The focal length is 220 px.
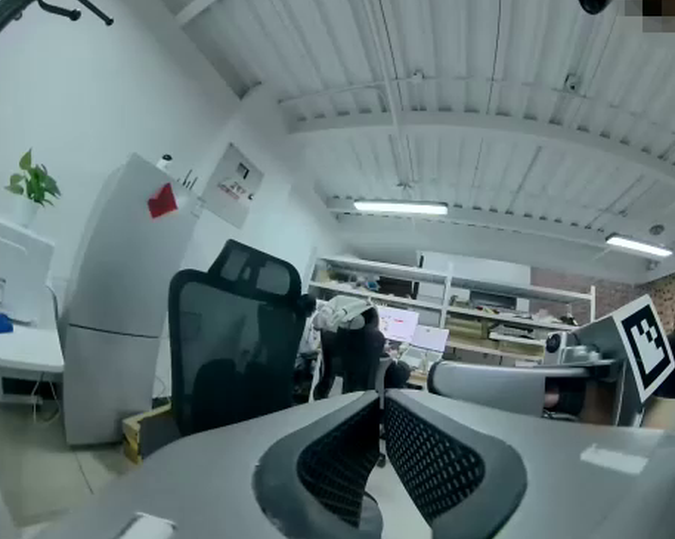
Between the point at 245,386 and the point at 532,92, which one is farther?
the point at 532,92

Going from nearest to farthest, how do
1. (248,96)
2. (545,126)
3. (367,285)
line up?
1. (545,126)
2. (248,96)
3. (367,285)

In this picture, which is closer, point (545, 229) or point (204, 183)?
point (204, 183)

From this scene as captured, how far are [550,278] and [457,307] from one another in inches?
104.63

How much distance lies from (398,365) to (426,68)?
2192mm

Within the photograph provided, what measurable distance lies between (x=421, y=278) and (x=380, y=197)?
1345mm

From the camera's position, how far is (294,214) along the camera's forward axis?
2.771 m

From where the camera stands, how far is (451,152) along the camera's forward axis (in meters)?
1.921

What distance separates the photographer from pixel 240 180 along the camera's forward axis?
5.851ft

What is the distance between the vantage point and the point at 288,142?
2.179 metres

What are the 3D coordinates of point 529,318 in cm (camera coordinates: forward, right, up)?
(197.5, 220.7, -57.6)

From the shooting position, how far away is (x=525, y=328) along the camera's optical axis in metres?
2.020

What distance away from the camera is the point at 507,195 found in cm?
214.2

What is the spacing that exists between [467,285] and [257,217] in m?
2.573

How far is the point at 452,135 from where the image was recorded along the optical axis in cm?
154.7

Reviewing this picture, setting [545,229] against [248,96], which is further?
[545,229]

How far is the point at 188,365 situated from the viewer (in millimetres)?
561

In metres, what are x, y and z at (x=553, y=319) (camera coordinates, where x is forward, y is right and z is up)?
(1.859, 2.516, -0.604)

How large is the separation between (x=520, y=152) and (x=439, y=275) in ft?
5.394

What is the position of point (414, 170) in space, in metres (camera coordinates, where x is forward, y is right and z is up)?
(2.391, 0.880, 1.183)

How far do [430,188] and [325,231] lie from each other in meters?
1.726

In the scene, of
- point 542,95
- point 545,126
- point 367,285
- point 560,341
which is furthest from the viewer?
point 367,285

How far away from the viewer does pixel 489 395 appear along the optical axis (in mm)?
104
